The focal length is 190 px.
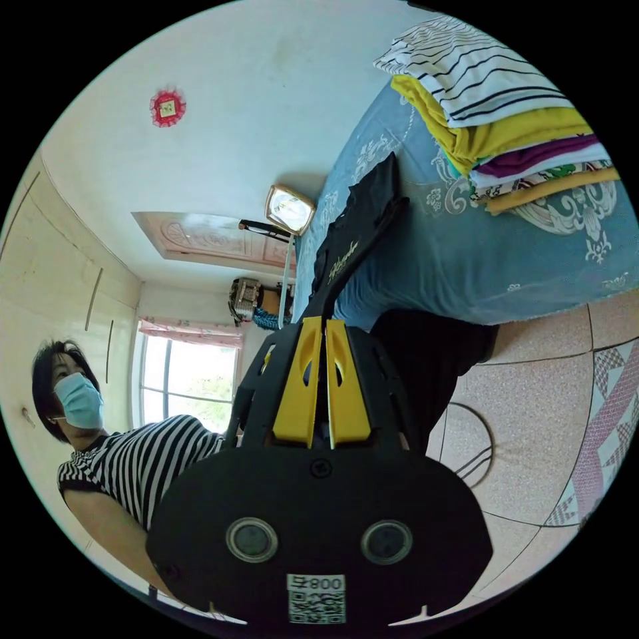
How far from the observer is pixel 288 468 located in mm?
44

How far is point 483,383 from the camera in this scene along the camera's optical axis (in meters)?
0.614

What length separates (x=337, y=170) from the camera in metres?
0.953

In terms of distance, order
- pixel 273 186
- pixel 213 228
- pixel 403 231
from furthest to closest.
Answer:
pixel 213 228, pixel 273 186, pixel 403 231

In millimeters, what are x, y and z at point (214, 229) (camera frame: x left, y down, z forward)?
(1335, -1174, 1906)

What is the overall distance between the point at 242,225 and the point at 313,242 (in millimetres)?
1041

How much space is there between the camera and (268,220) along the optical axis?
5.477 feet

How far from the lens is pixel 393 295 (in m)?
0.428

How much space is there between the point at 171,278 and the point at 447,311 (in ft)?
14.179

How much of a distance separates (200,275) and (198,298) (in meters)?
0.741

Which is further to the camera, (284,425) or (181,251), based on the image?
(181,251)

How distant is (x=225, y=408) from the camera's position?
3585 mm

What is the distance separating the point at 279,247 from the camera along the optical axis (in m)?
2.338

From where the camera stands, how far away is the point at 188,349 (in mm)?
3492

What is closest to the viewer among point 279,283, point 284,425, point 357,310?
point 284,425

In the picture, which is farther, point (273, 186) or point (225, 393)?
point (225, 393)

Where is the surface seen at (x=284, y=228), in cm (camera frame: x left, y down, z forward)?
(36.4, -91.8, 162.0)

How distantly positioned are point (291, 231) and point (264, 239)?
69.3 centimetres

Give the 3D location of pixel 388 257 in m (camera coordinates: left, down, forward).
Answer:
(-0.166, -0.171, 0.439)

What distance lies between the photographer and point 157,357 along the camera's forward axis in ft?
10.641

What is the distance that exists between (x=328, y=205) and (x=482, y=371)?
4.078 feet

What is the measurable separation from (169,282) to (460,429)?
15.868 feet

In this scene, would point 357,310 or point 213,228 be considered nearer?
point 357,310
